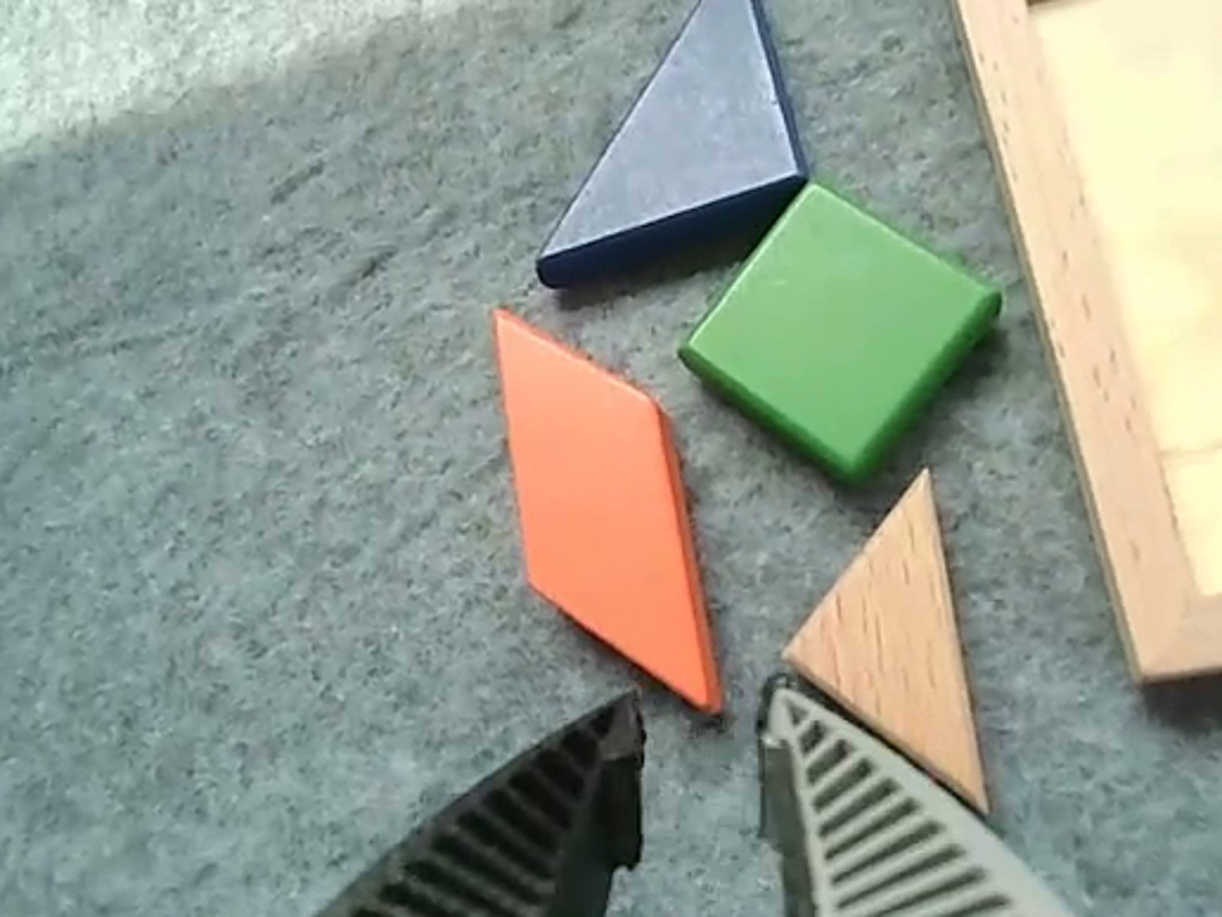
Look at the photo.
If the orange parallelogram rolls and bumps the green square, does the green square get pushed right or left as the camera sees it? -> right
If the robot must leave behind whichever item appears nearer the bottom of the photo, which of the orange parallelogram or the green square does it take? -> the green square
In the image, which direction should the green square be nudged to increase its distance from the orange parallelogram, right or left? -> right
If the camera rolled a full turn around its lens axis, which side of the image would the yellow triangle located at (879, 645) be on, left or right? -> right
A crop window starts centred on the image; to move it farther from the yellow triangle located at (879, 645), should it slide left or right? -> left
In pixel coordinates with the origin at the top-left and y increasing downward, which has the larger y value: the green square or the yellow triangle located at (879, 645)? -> the yellow triangle
